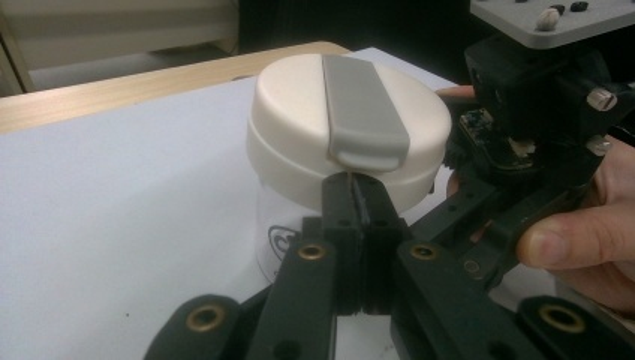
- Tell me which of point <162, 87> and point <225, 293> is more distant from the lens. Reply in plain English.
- Comparing point <225, 293> and point <162, 87>, the more distant object is point <162, 87>.
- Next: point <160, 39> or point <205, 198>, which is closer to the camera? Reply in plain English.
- Weighing point <160, 39> against point <205, 198> for camera distance, the nearer is point <205, 198>.
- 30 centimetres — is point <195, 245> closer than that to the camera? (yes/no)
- Yes.
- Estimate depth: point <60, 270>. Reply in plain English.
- By my estimate, point <60, 270> is 17.1 centimetres from the camera.
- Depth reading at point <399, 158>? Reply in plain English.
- The distance from the camera to point <399, 158> is 9.1 centimetres.
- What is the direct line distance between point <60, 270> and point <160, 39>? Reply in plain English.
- From point <60, 270> to point <160, 39> it is 149.9 centimetres.
